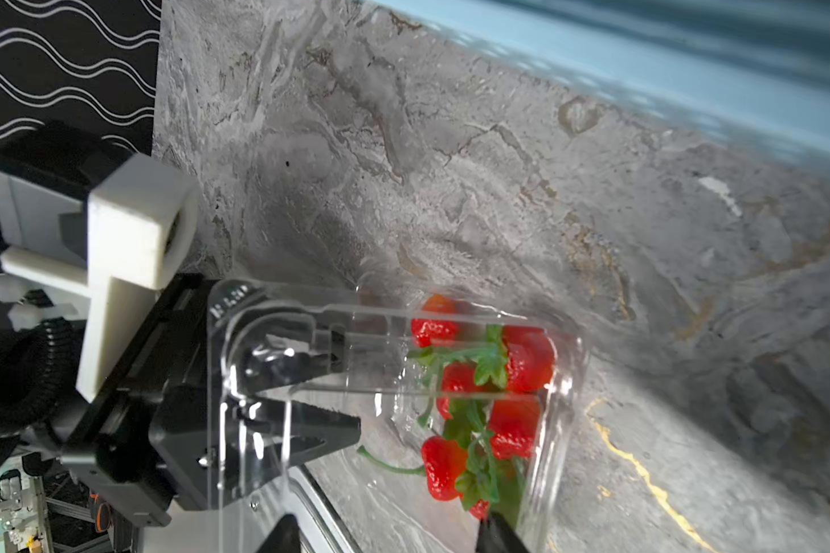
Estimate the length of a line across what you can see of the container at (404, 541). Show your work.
Actual span ≈ 14.6 cm
Edges: (208, 456), (564, 454)
Span in the image = sqrt((564 - 208)^2 + (456 - 454)^2) = 356 px
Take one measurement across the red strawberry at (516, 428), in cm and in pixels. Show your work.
Actual span ≈ 1.8 cm
Edges: (490, 430), (536, 428)
Span in the image = sqrt((536 - 490)^2 + (430 - 428)^2) = 46 px
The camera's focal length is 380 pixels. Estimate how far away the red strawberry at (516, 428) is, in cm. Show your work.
Distance from the camera = focal length * actual span / span in the image = 380 * 1.8 / 46 = 14.9 cm
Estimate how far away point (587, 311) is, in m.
0.140
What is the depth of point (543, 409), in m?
0.147
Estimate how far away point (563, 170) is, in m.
0.142
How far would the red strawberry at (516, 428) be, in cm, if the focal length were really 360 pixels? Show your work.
Distance from the camera = focal length * actual span / span in the image = 360 * 1.8 / 46 = 14.1 cm
